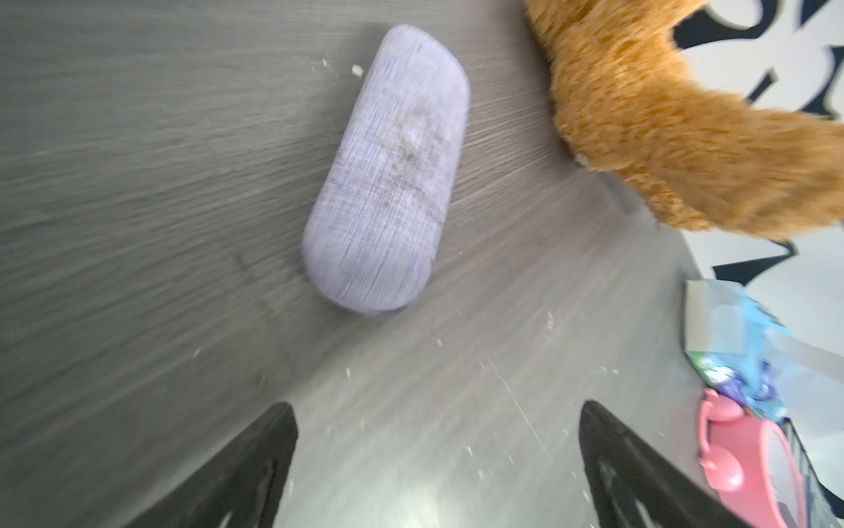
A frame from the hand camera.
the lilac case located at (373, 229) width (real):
2.3 inches
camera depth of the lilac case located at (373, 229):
4.8 inches
